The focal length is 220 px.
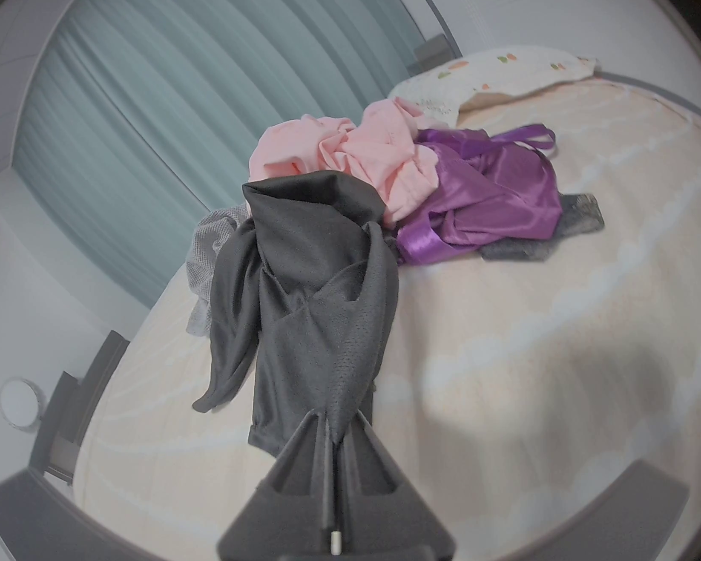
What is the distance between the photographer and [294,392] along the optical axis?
11.8 centimetres

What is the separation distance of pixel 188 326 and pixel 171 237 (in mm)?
1732

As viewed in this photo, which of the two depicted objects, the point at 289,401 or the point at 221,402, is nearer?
the point at 289,401

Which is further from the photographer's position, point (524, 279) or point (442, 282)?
point (442, 282)

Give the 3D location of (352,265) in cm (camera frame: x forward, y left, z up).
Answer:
(14.1, -0.1, 1.0)

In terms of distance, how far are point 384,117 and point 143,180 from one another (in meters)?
1.862

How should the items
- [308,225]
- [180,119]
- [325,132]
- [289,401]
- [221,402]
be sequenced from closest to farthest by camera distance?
[289,401] → [308,225] → [221,402] → [325,132] → [180,119]

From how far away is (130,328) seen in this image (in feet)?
5.384

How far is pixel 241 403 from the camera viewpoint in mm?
157

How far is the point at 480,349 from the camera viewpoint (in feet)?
0.336

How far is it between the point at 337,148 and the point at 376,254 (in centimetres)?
12.5

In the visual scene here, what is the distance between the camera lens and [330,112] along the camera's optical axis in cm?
107.1

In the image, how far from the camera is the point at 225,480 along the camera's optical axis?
108mm

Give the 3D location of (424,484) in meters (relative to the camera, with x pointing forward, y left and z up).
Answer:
(0.071, -0.035, -0.087)

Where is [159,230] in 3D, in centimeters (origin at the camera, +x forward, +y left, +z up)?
(138.1, 151.9, 43.2)

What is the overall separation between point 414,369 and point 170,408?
11.90 inches

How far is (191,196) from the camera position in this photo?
1.261m

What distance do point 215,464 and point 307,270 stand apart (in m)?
0.174

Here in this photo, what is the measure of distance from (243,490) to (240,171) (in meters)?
1.532

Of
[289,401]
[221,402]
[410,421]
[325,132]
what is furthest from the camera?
[325,132]

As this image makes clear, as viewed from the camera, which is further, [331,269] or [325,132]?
[325,132]

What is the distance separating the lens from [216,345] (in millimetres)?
196

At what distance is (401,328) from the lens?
0.448 feet
